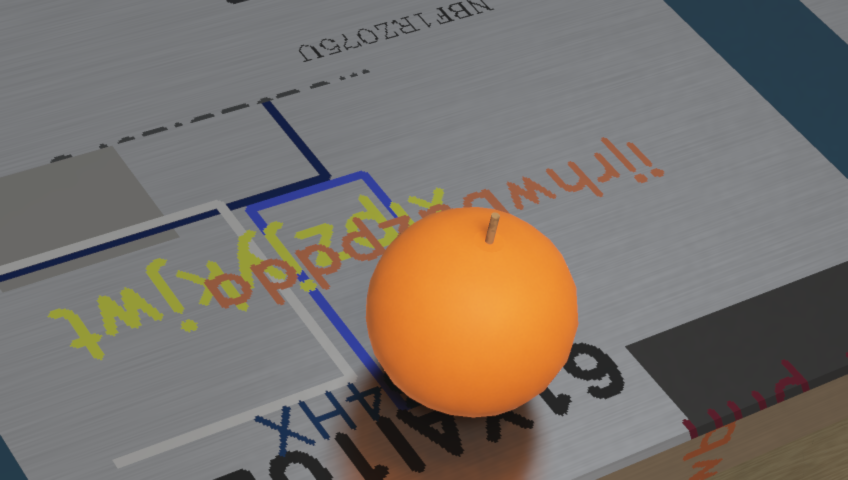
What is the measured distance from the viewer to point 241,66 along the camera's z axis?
0.745 m

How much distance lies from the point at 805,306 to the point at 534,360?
12.9 cm

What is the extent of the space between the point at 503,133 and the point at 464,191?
0.035m

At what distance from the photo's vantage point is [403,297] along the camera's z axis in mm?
612

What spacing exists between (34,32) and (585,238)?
0.664 ft

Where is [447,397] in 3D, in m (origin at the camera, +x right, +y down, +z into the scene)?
(0.007, 0.045, 0.617)

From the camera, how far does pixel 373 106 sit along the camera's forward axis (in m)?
0.741

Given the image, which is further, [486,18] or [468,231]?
[486,18]

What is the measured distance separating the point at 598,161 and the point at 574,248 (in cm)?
4.6

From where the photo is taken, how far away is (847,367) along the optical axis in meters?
0.685

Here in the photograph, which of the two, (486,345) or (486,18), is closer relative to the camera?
(486,345)

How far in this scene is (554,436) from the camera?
643 mm

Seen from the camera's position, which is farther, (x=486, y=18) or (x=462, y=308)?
(x=486, y=18)

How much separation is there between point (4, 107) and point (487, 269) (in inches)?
7.62

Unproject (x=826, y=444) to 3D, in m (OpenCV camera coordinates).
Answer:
(0.323, 0.164, 1.733)

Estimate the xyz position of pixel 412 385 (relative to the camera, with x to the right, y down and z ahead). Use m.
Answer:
(-0.003, 0.042, 0.620)

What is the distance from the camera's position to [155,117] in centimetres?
71.9

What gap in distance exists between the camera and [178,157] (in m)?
0.707

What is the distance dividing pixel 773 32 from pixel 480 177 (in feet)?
0.499

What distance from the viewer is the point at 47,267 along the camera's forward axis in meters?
0.661

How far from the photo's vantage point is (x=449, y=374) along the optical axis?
610 mm
